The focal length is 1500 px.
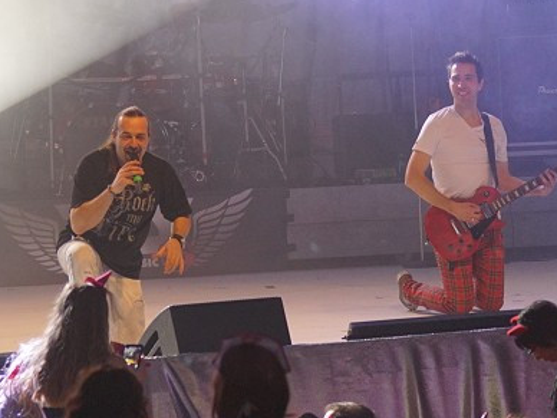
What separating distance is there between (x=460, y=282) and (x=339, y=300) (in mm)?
2430

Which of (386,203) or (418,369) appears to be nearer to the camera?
(418,369)

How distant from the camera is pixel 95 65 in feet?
44.5

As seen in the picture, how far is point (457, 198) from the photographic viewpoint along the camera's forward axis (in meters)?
7.63

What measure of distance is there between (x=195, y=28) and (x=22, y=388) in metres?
9.61

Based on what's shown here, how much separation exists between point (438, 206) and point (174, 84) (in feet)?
20.2

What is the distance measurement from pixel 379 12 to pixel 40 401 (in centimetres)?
1017

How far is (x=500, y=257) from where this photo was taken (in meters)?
7.68

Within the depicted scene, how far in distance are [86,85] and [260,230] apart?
2.14 meters

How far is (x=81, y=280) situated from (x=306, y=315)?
3286 millimetres

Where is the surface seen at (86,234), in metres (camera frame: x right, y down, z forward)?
(-0.79, 0.11, 6.26)

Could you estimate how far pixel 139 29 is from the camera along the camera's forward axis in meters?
13.8

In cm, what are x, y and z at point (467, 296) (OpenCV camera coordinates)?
(98, 46, 776)

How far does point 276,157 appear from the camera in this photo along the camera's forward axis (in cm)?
1354

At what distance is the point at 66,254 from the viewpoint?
6187mm

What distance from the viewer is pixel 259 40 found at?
14161 mm

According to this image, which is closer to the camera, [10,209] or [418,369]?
[418,369]

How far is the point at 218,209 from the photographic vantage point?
40.9 feet

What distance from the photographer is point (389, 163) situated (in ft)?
44.0

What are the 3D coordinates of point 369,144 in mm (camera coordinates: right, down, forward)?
(829, -587, 13558)
